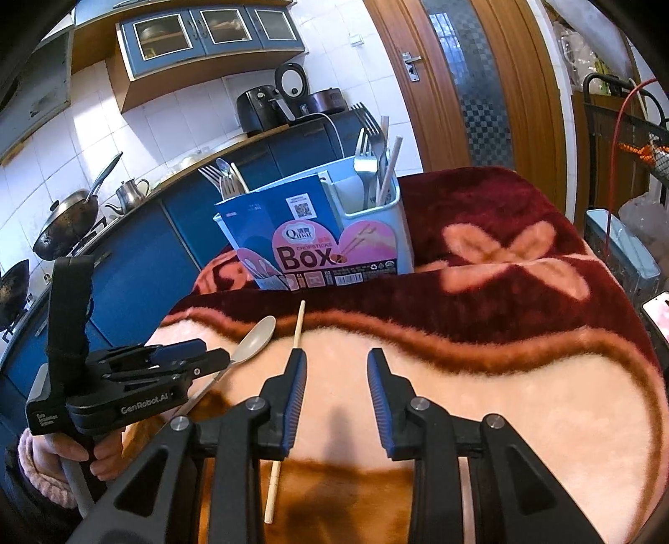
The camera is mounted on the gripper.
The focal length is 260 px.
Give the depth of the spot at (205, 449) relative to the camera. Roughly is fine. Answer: 6 cm
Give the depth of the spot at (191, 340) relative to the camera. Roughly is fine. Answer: 22 cm
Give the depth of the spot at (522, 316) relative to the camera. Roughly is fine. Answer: 15 cm
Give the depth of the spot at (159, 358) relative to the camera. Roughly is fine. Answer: 18 cm
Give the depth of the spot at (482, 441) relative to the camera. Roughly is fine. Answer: 6 cm
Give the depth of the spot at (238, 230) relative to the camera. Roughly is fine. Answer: 25 cm
